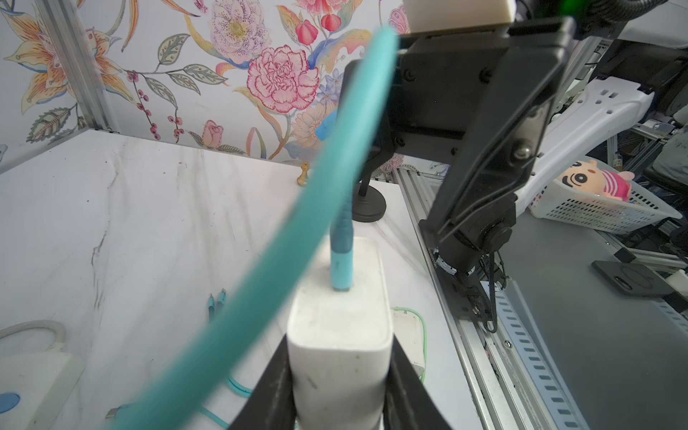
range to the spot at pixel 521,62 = 9.5 centimeters.
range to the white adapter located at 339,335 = 6.5 centimeters.
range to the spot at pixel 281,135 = 61.6 centimeters.
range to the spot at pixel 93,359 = 23.6 centimeters.
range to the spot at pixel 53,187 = 38.1 centimeters.
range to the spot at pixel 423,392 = 6.5 centimeters.
